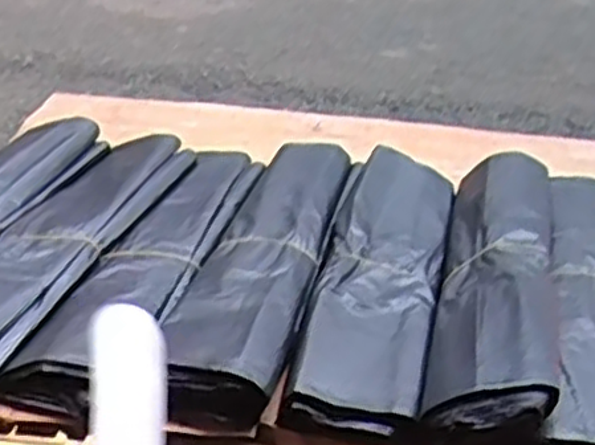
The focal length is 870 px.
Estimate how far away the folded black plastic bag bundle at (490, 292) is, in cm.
65.2
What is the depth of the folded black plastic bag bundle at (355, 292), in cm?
66.5
